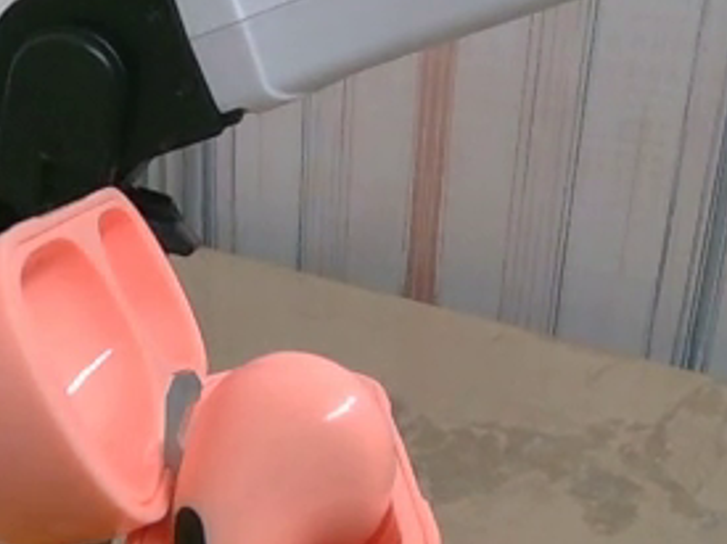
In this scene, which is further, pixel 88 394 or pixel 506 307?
pixel 506 307

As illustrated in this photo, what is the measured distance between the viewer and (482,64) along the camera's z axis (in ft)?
2.652

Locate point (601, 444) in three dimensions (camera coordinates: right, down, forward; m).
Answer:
(0.141, 0.103, 0.632)

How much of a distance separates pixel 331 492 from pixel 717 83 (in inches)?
28.64

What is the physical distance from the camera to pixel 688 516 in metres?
0.566

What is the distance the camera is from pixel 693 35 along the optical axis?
0.733 meters

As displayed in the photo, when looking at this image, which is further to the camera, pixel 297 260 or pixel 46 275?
pixel 297 260

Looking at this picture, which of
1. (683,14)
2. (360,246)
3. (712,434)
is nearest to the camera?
(712,434)

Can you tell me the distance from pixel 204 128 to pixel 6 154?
0.192 ft

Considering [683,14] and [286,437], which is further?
[683,14]

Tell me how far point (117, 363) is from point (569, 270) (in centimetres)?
76.8

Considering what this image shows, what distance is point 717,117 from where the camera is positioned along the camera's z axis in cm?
74.3

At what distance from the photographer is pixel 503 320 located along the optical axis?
864mm

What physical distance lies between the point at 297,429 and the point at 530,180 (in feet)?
2.517

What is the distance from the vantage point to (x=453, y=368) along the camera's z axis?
71.5 centimetres

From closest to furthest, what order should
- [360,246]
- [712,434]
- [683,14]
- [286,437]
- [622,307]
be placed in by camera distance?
[286,437]
[712,434]
[683,14]
[622,307]
[360,246]

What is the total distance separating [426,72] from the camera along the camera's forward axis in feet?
2.726

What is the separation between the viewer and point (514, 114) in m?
0.809

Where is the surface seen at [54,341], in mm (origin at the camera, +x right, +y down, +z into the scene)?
(-22, 5, 71)

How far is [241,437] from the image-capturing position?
0.224 ft

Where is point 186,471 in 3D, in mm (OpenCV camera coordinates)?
(-12, 14, 70)

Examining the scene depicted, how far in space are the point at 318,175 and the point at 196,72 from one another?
0.614 metres

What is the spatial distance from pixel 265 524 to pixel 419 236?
32.05 inches
